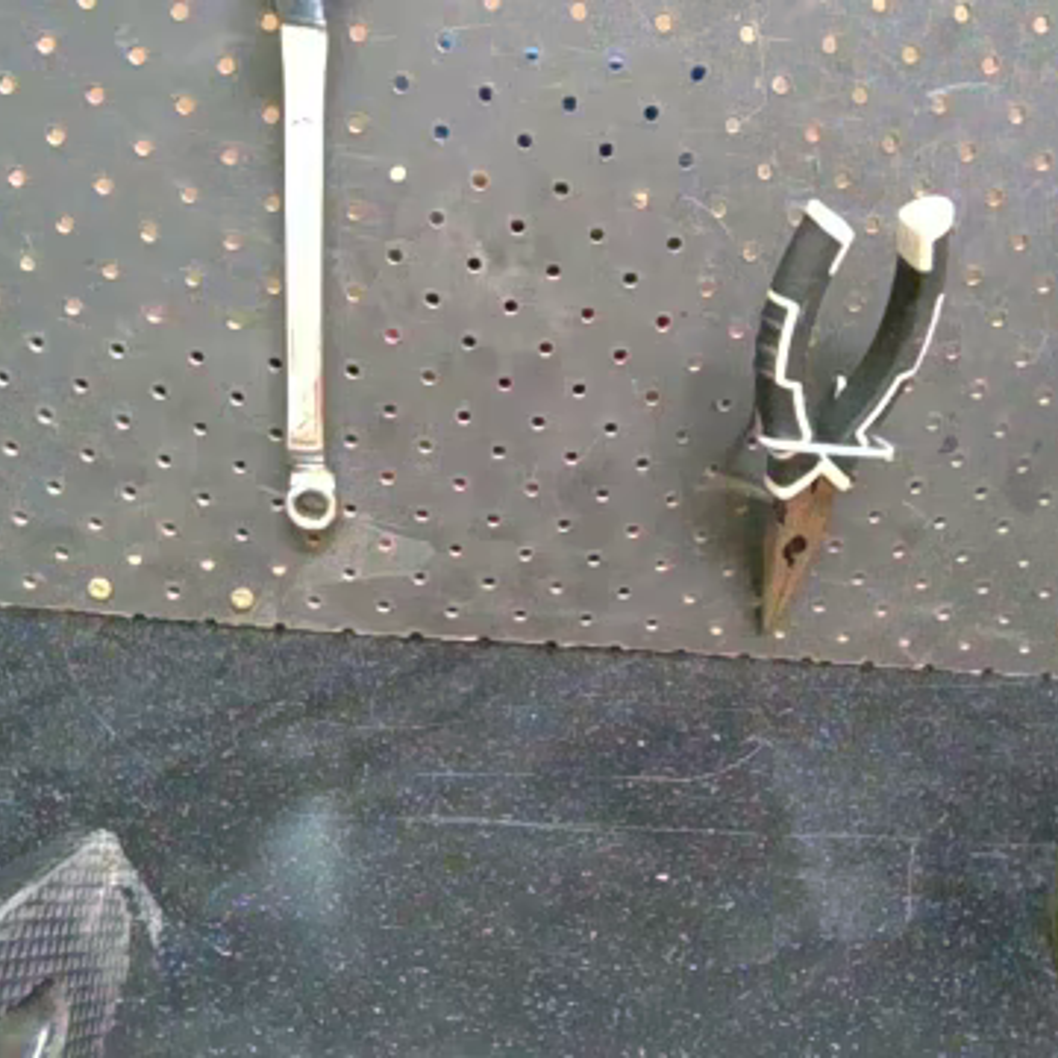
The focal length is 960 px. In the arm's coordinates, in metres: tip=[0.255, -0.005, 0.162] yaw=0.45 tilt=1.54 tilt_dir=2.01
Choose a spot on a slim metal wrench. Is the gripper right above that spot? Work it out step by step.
Slim metal wrench: pixel (307, 45)
Spot straight below the gripper: below the image
Gap right in the image ≈ -0.097 m
Gap up in the image ≈ 0.236 m
Image right, in the arm's axes = (cos(yaw), sin(yaw)) = (cos(0.45), sin(0.45)) = (0.900, 0.435)
Image up, in the arm's axes = (-sin(yaw), cos(yaw)) = (-0.435, 0.900)
Move = gap right * image right + gap up * image up = -0.097 * (0.900, 0.435) + 0.236 * (-0.435, 0.900) = (-0.190, 0.170) m
Goal = tip + move = (0.255, -0.005) + (-0.190, 0.170) = (0.065, 0.165) m
Length of the move = sqrt((-0.190)^2 + 0.170^2) = 0.255 m
Lined up (within 0.02 m)? 0.255 >= 0.02, so no
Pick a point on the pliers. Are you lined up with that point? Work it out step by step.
Pliers: pixel (809, 424)
Spot straight below the gripper: below the image
Gap right in the image ≈ 0.071 m
Gap up in the image ≈ 0.228 m
Image right, in the arm's axes = (cos(yaw), sin(yaw)) = (cos(0.45), sin(0.45)) = (0.900, 0.435)
Image up, in the arm's axes = (-sin(yaw), cos(yaw)) = (-0.435, 0.900)
Move = gap right * image right + gap up * image up = 0.071 * (0.900, 0.435) + 0.228 * (-0.435, 0.900) = (-0.035, 0.236) m
Goal = tip + move = (0.255, -0.005) + (-0.035, 0.236) = (0.220, 0.231) m
Length of the move = sqrt((-0.035)^2 + 0.236^2) = 0.239 m
Lined up (within 0.02 m)? 0.239 >= 0.02, so no
